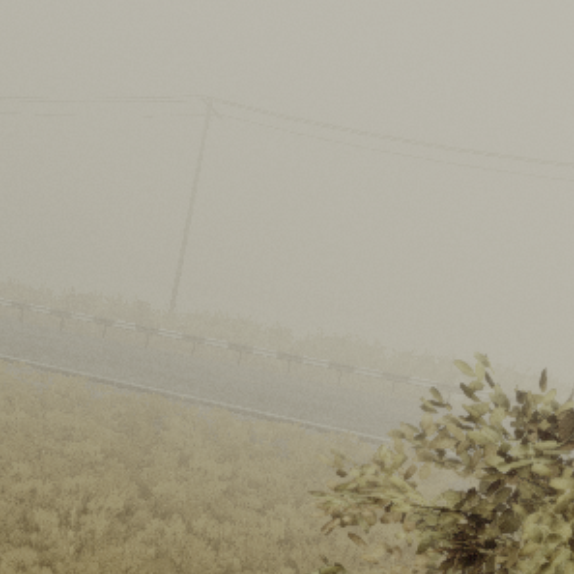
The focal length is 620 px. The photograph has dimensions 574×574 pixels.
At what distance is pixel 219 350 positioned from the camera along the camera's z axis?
91.5ft

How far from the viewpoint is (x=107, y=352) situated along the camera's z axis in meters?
21.2

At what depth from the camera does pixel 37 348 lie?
64.7 feet

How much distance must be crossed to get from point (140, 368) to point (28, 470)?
10.5 meters

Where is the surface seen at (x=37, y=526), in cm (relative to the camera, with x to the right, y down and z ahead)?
(-342, 331, 788)

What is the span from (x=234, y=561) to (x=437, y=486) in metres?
6.42

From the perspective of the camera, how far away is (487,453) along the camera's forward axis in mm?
4078

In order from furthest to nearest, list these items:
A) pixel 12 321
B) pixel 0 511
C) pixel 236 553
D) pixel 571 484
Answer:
1. pixel 12 321
2. pixel 236 553
3. pixel 0 511
4. pixel 571 484

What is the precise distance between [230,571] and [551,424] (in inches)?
209

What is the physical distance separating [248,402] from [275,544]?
29.4 feet

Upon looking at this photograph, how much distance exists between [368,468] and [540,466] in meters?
1.76

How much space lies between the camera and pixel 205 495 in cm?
1015

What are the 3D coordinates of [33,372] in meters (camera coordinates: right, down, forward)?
(-7.20, 2.46, 16.57)

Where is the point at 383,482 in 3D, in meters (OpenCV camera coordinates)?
(0.72, 1.54, 4.86)

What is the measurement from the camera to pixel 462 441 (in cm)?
403

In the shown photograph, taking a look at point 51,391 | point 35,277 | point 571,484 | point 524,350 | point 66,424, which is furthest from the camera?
point 524,350

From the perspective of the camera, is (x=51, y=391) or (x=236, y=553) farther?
(x=51, y=391)

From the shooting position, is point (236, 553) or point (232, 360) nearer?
point (236, 553)

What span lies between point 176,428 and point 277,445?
8.36 ft

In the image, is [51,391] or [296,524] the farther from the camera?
[51,391]

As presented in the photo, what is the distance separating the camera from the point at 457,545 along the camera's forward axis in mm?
4092
